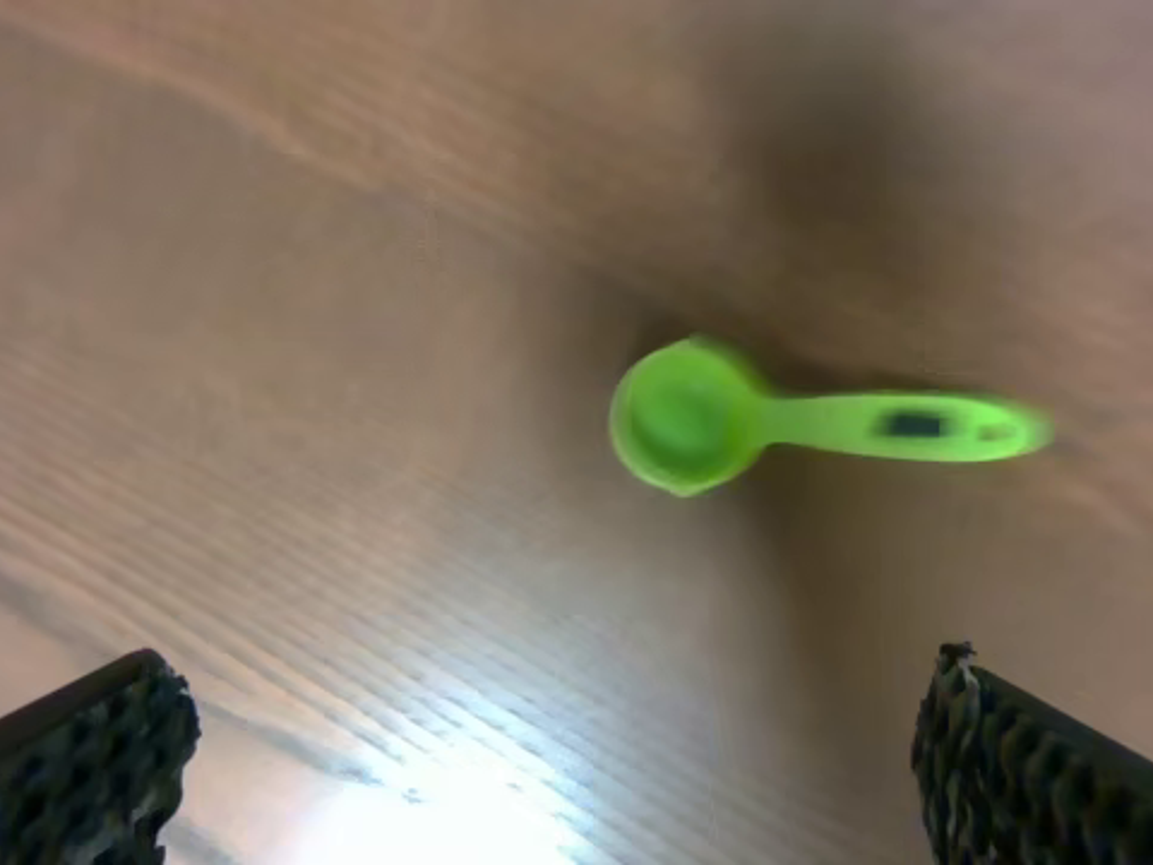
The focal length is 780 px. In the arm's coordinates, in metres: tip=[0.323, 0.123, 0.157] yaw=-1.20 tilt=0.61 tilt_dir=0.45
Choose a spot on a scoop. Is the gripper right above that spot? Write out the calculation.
Scoop: pixel (695, 416)
Where the gripper would land: (583, 611)
Gap right in the picture ≈ 0.036 m
Gap up in the picture ≈ 0.061 m
Picture right, in the arm's axes = (cos(yaw), sin(yaw)) = (cos(-1.20), sin(-1.20)) = (0.362, -0.932)
Picture up, in the arm's axes = (-sin(yaw), cos(yaw)) = (0.932, 0.362)
Move = gap right * picture right + gap up * picture up = 0.036 * (0.362, -0.932) + 0.061 * (0.932, 0.362) = (0.070, -0.011) m
Goal = tip + move = (0.323, 0.123) + (0.070, -0.011) = (0.393, 0.112) m
Distance to move = sqrt(0.070^2 + (-0.011)^2) = 0.071 m
Lined up (within 0.02 m)? 0.071 >= 0.02, so no
